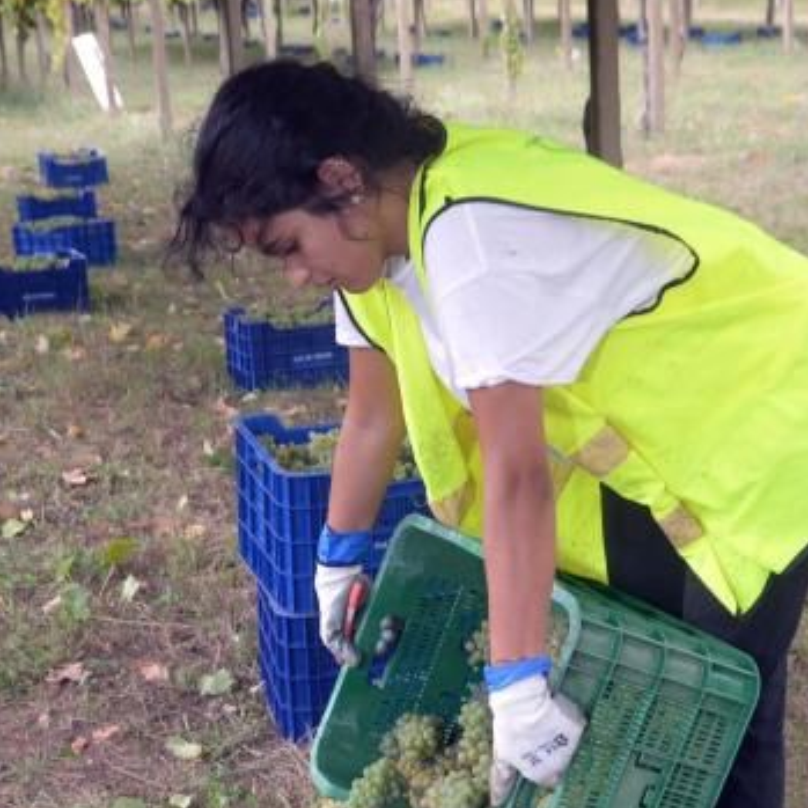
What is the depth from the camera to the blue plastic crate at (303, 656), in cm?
411.3
